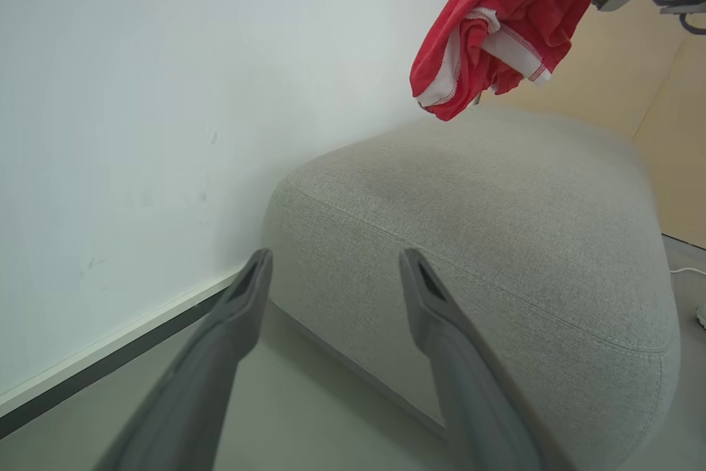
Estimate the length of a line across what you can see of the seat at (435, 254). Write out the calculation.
True span ≈ 51.4 cm
Edge pixels: (267, 205), (679, 325)
Span in the image = √((679 − 267)² + (325 − 205)²) = 429 px
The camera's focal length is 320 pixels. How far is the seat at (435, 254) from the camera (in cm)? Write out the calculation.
Depth = focal length × true span / span in the image = 320 × 51.4 / 429 = 38.3 cm
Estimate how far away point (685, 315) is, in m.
0.810
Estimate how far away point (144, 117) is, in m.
0.404
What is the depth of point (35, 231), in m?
0.359
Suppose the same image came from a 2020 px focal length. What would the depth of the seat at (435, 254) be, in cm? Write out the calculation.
Depth = focal length × true span / span in the image = 2020 × 51.4 / 429 = 242.0 cm
